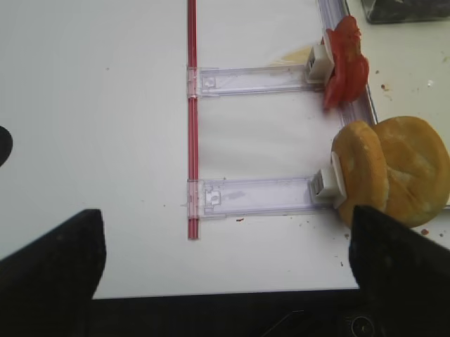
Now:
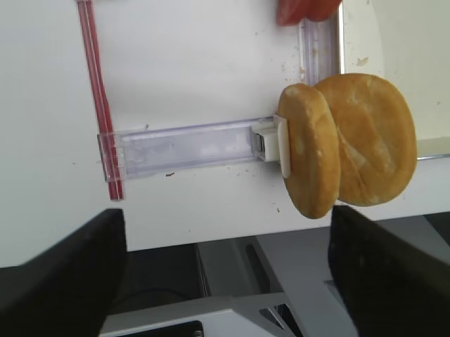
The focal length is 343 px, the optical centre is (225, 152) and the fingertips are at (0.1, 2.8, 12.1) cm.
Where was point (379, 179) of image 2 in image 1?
[424, 186]
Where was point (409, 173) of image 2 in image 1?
[448, 172]
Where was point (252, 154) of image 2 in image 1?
[312, 204]
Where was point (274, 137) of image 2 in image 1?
[330, 170]
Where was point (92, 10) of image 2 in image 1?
[197, 104]
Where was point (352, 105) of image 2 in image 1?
[389, 138]
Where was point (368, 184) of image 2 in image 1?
[416, 195]
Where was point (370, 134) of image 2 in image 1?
[408, 153]
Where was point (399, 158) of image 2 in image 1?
[435, 161]
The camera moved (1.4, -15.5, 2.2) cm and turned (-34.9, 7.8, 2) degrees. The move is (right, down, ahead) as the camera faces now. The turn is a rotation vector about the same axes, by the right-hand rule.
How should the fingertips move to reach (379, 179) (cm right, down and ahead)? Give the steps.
In image 1: (424, 186)
Lens distortion: small
Without the rotation = (424, 186) rotated by (34.9, -7.8, -2) degrees = (385, -42)
Parallax in y = -42 - 179 = -221 px
Pixels from centre = -42 - 152 = -194 px
Depth = (focal length * move down - pixels from centre * move ahead) / parallax = (343 * (-15.5) - (-194) * 2.2) / (-221) = (-5316.5 - (-426.8)) / (-221) = -4889.7 / (-221) = 22.1 cm
Right of the camera = (x - centre x) * depth / focal length = (379 - 225) * 22.1 / 343 = 9.9 cm
Down from the camera = (y - centre y) * depth / focal length = (179 - 152) * 22.1 / 343 = 1.7 cm
Offset = (right, down, depth) - fingertips = (9.9, 1.7, 22.1) - (0.1, 2.8, 12.1) = (9.8, -1.1, 10.0) cm
Between the fingers? no
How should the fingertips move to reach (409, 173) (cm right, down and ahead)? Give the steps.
In image 1: (448, 172)
Lens distortion: small
Without the rotation = (448, 172) rotated by (34.9, -7.8, -2) degrees = (413, -59)
Parallax in y = -59 - 173 = -232 px
Pixels from centre = -59 - 152 = -211 px
Depth = (focal length * move down - pixels from centre * move ahead) / parallax = (343 * (-15.5) - (-211) * 2.2) / (-232) = (-5316.5 - (-464.2)) / (-232) = -4852.3 / (-232) = 20.9 cm
Right of the camera = (x - centre x) * depth / focal length = (409 - 225) * 20.9 / 343 = 11.2 cm
Down from the camera = (y - centre y) * depth / focal length = (173 - 152) * 20.9 / 343 = 1.3 cm
Offset = (right, down, depth) - fingertips = (11.2, 1.3, 20.9) - (0.1, 2.8, 12.1) = (11.1, -1.5, 8.8) cm
Between the fingers? no
